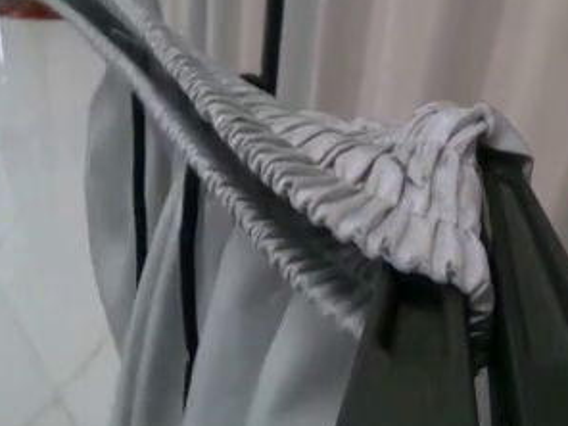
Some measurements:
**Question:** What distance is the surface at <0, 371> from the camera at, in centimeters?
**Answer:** Its depth is about 134.6 cm.

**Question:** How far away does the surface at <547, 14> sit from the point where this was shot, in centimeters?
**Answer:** The depth is 111.2 cm.

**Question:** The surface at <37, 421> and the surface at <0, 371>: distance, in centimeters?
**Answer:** It comes to 15.7 cm.

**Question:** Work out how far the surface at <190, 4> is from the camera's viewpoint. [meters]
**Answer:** Somewhere near 2.048 m.

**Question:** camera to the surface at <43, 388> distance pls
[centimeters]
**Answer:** I'd estimate 131.0 cm.

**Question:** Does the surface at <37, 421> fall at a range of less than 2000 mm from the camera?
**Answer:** yes

